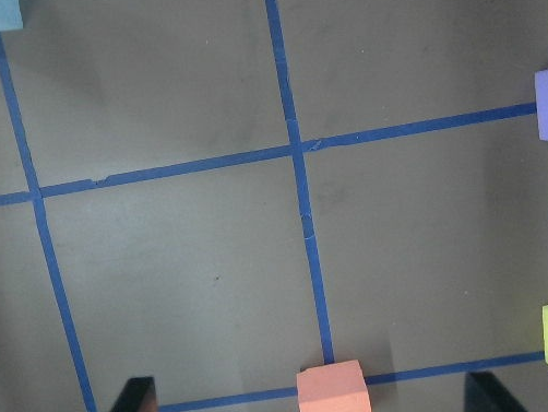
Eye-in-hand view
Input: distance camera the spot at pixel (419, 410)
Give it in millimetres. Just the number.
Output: 505
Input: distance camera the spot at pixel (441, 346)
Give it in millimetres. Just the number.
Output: 491
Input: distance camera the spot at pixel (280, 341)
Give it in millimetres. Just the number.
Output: 492
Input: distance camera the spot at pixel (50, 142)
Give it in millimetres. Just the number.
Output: 457
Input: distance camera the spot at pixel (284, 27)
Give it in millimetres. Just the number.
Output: 433
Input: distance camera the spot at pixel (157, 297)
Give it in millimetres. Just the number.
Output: 485
